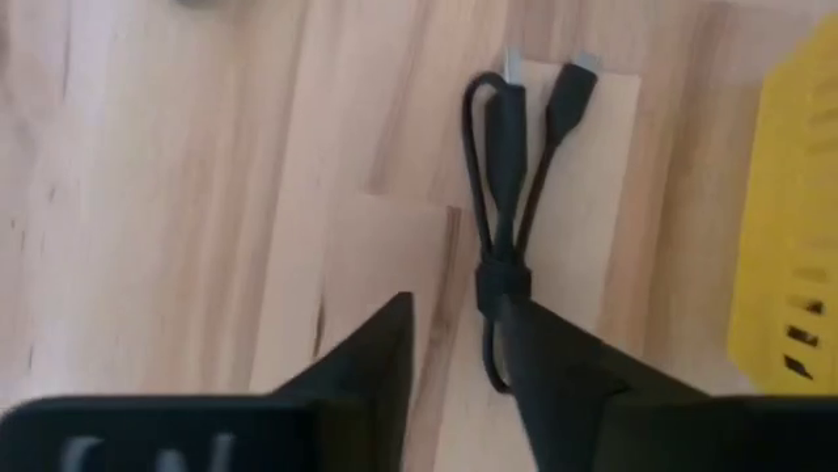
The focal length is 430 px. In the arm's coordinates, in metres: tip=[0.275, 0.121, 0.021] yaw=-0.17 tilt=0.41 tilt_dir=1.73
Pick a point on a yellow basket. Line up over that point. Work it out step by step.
Yellow basket: at (783, 319)
Going straight down, the gripper lands at: (466, 301)
Gap right in the image: about 0.079 m
Gap up in the image: about -0.001 m
Image right, in the arm's axes = (cos(yaw), sin(yaw)) = (cos(-0.17), sin(-0.17)) = (0.986, -0.169)
Image up, in the arm's axes = (-sin(yaw), cos(yaw)) = (0.169, 0.986)
Move = gap right * image right + gap up * image up = 0.079 * (0.986, -0.169) + (-0.001) * (0.169, 0.986) = (0.078, -0.014) m
Goal = tip + move = (0.275, 0.121) + (0.078, -0.014) = (0.353, 0.107) m
Length of the move = sqrt(0.078^2 + (-0.014)^2) = 0.079 m
Lined up to begin with (within 0.02 m)? 0.079 >= 0.02, so no
